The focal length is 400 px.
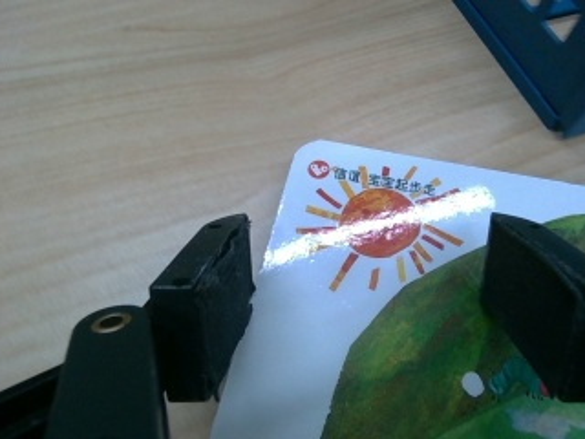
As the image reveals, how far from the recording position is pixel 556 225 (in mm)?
109

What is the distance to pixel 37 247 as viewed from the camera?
0.129 m

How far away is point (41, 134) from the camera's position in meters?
0.149

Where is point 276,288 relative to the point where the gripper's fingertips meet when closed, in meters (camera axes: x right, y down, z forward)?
(-0.024, 0.012, 0.004)

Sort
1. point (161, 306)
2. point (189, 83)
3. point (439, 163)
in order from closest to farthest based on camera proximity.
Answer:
point (161, 306), point (439, 163), point (189, 83)

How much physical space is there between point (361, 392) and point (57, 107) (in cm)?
14.5

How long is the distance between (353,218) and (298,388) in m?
0.052

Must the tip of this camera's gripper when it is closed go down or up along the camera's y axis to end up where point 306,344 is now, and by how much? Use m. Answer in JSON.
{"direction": "down", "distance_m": 0.027}

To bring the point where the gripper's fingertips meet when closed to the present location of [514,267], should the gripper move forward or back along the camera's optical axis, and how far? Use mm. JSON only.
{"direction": "back", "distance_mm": 33}

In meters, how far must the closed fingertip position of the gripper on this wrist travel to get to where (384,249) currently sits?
0.011

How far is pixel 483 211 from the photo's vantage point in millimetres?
123

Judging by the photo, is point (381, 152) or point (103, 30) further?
point (103, 30)

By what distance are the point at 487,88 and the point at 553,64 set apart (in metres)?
0.024

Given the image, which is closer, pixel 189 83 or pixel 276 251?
pixel 276 251

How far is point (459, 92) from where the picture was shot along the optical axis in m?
0.148

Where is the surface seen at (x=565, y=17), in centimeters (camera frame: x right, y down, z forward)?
(12.1, -8.9, 16.3)

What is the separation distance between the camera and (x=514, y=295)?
79 mm

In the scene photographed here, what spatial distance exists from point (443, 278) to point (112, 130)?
0.123 metres

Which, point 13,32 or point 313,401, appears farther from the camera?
point 13,32

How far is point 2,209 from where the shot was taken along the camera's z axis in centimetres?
13.6

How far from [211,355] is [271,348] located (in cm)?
3.9

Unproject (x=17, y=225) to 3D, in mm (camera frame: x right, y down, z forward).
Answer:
(-86, 2, 133)

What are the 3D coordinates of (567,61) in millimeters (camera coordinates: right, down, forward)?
(91, -53, 123)

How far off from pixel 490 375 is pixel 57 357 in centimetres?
11.2

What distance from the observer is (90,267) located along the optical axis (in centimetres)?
12.5

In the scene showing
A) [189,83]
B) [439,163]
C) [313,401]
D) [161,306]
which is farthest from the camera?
[189,83]

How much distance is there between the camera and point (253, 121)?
14.7cm
